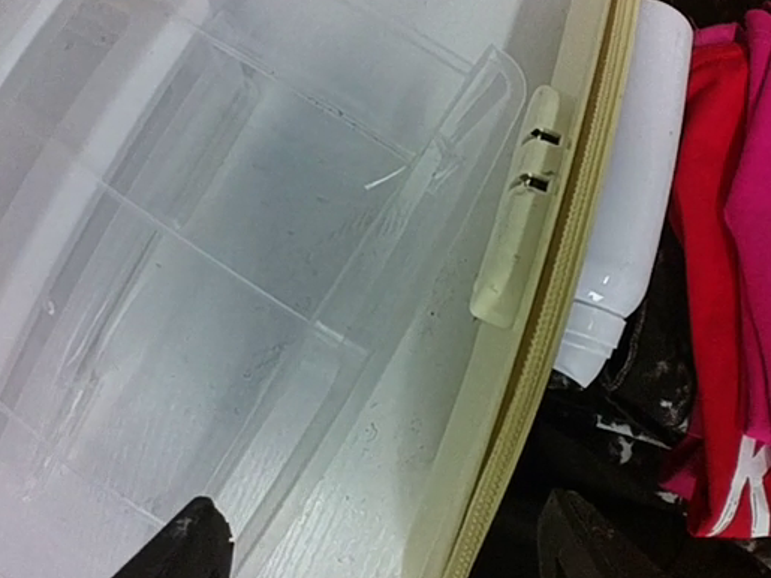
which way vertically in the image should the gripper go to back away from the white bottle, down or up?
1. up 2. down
2
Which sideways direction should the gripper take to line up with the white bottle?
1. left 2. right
2
